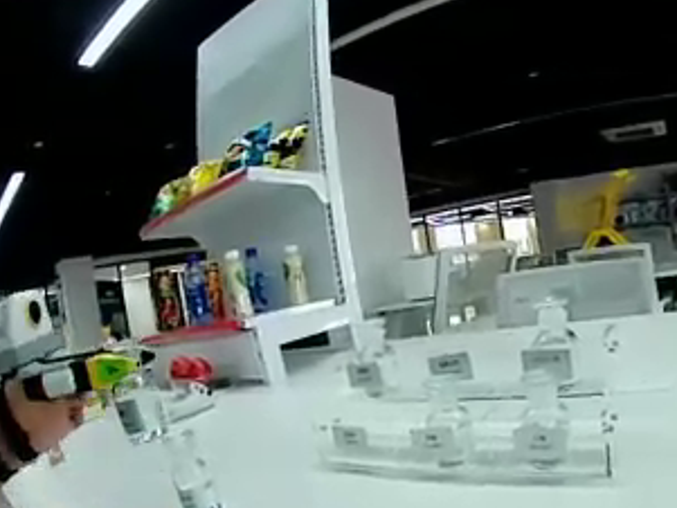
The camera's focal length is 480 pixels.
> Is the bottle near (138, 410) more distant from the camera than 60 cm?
No.
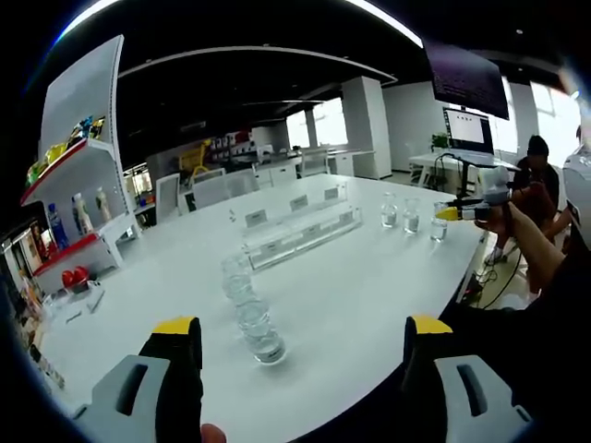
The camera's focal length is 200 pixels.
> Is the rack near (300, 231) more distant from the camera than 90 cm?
No.
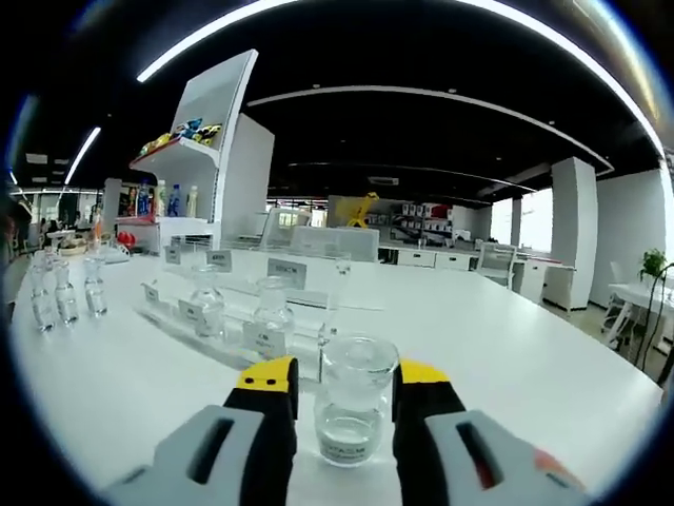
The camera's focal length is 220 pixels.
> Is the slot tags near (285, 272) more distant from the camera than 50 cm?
No.
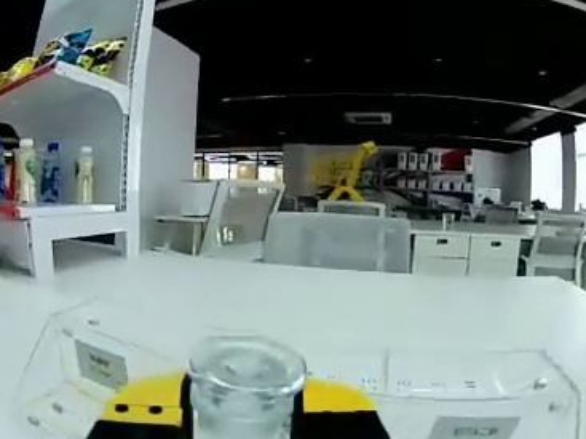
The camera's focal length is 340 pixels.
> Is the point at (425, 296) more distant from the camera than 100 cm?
No.
